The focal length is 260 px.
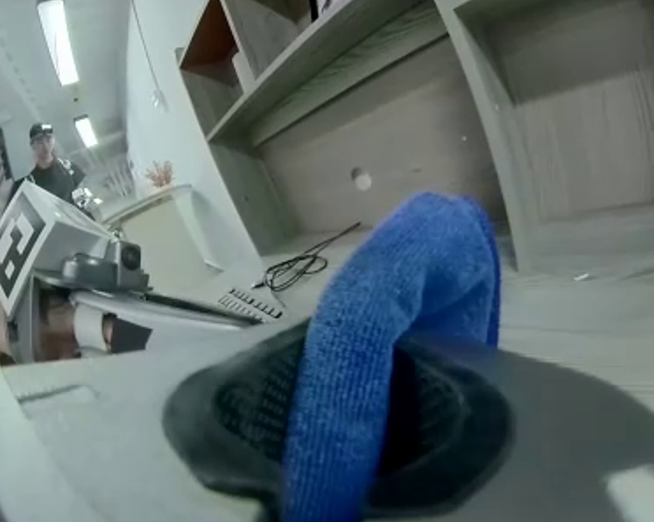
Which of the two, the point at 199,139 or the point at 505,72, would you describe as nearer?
the point at 505,72

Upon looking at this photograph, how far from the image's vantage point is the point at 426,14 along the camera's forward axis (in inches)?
8.85

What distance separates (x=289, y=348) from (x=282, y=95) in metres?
0.52

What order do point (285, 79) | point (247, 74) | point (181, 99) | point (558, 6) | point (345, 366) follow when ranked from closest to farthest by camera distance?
point (345, 366), point (558, 6), point (285, 79), point (247, 74), point (181, 99)

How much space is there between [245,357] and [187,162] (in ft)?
5.46

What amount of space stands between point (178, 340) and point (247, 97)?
418mm

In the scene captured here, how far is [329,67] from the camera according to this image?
1.209ft

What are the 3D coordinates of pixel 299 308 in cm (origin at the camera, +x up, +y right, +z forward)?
(-7.0, -4.0, 39.6)

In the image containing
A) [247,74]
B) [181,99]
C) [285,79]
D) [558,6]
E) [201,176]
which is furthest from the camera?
[201,176]

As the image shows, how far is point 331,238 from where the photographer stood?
61.1 cm

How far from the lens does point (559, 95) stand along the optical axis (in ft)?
0.66

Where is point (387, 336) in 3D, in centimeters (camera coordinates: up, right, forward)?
(-2.4, 1.9, 8.5)

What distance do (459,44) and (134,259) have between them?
0.32 m

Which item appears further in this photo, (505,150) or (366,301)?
(505,150)

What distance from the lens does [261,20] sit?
1.097ft

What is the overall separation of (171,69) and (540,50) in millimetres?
1470

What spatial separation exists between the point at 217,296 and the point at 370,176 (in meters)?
0.41

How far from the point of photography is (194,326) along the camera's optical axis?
0.437 ft

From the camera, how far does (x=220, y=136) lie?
0.59m

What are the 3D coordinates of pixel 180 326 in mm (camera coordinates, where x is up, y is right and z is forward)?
(-35, -74, 130)

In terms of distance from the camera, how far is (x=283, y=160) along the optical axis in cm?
64.2

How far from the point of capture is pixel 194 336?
5.11 inches

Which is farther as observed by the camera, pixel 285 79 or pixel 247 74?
pixel 247 74
